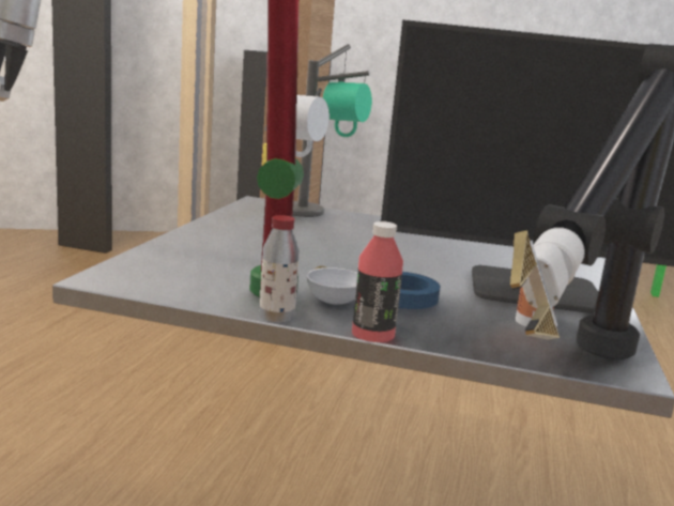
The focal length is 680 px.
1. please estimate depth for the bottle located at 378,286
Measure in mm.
Estimated at 877 millimeters.
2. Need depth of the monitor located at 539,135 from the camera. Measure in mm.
The camera is 1092 millimeters from the monitor located at 539,135.
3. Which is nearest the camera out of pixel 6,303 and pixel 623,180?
Pixel 623,180 sits closer.
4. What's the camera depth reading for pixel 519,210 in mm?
1130 millimeters.
